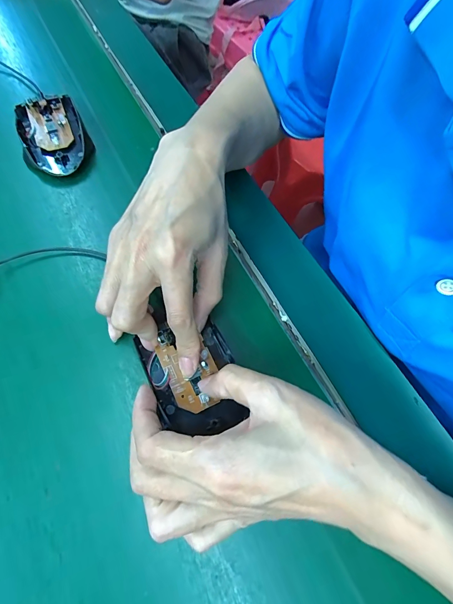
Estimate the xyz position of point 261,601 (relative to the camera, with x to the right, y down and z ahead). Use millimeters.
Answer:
(19, 170, 187)

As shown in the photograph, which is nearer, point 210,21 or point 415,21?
point 415,21

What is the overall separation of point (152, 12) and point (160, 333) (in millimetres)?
786

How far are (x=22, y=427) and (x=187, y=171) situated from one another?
0.673 feet

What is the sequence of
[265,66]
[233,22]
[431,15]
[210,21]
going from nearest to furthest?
[431,15], [265,66], [210,21], [233,22]

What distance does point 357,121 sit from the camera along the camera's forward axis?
0.221 meters

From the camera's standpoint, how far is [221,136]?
0.222m

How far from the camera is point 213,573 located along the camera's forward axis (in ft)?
0.627

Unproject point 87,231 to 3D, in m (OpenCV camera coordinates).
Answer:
(-0.126, -0.064, 0.272)

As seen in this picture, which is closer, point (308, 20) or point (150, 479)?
point (150, 479)

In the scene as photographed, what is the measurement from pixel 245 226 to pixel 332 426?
0.602ft

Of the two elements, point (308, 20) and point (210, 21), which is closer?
point (308, 20)

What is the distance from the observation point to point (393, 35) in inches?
6.95

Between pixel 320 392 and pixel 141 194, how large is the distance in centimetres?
19.2

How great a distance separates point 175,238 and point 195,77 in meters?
0.782

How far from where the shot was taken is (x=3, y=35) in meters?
0.369

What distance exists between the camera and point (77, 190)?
288mm

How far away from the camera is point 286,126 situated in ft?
1.015

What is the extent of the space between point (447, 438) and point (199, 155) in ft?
0.820

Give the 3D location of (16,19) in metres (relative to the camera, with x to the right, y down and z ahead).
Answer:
(-0.281, -0.377, 0.383)

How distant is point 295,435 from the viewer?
0.518 ft

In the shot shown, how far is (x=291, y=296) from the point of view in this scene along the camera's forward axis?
263 mm

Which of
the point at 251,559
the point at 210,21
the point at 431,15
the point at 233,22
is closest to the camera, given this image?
the point at 431,15
